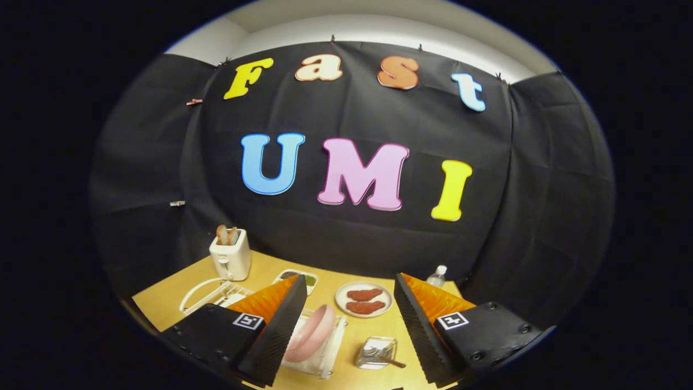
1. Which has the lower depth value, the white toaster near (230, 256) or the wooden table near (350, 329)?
the wooden table
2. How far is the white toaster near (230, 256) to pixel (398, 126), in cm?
about 84.1 cm
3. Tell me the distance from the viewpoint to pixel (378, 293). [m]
about 0.538 m
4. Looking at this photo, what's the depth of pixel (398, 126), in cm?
about 68.0 cm
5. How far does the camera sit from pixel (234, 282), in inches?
about 20.2 in
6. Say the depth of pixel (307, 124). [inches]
about 27.9 in
